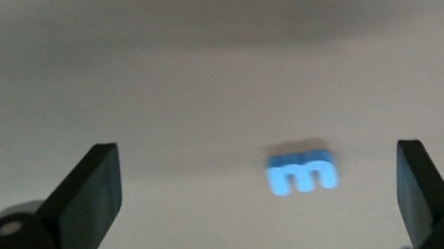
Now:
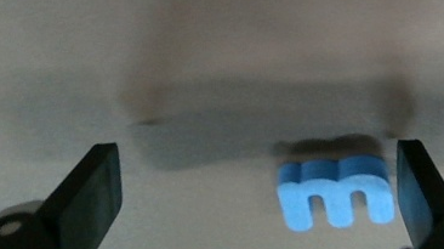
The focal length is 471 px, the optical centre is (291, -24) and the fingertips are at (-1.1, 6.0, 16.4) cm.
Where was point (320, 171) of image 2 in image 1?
[292, 160]
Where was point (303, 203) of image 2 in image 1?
[282, 178]
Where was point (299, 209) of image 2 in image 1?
[279, 182]
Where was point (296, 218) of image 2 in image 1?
[278, 187]
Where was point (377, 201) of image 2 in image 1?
[326, 175]
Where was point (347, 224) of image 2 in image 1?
[309, 189]
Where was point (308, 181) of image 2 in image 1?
[285, 166]
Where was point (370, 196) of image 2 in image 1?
[322, 172]
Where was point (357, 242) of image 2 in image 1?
[315, 200]
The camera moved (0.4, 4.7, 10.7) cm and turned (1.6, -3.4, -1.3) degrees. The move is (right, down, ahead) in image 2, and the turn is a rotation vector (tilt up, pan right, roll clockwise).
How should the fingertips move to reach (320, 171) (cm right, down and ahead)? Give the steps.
Match in image 1: (292, 160)
Lens distortion: small
Corrected for the turn = (292, 160) rotated by (-1.6, 3.4, 1.3) degrees = (316, 176)
Parallax in y = 176 - 171 = 5 px, too small to triangulate
Depth ≈ 14.6 cm
Right of the camera = (x - centre x) · depth / focal length = (320 - 291) · 14.6 / 471 = 0.9 cm
Down from the camera = (y - centre y) · depth / focal length = (171 - (-24)) · 14.6 / 471 = 6.0 cm
From the fingertips = (right, down, depth) - fingertips = (0.9, 6.0, 14.6) - (-1.1, 6.0, 16.4) = (2.0, 0.0, -1.8) cm
Between the fingers? yes
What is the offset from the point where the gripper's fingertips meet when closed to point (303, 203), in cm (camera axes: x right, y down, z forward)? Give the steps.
Match in image 1: (282, 178)
Lens distortion: small, but the point shifts too little to triangulate reliably
Depth ≈ 14.8 cm
Right of the camera = (x - centre x) · depth / focal length = (303 - 291) · 14.8 / 471 = 0.4 cm
Down from the camera = (y - centre y) · depth / focal length = (203 - (-24)) · 14.8 / 471 = 7.1 cm
From the fingertips = (right, down, depth) - fingertips = (0.4, 7.1, 14.8) - (-1.1, 6.0, 16.4) = (1.5, 1.1, -1.6) cm
Between the fingers? maybe
